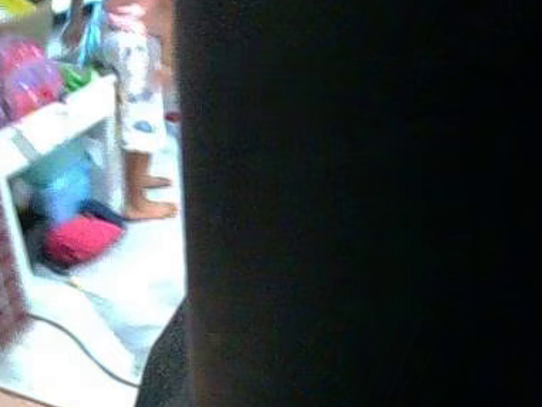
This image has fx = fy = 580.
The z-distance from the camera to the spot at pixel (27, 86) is 45.6 inches.
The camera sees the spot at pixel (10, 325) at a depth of 45.4 inches.
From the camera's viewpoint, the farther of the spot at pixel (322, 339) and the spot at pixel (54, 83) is the spot at pixel (54, 83).
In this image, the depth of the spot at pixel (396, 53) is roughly 2.1 inches.
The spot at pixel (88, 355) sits 45.8 inches from the camera.
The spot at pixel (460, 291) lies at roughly 2.4 inches from the camera.
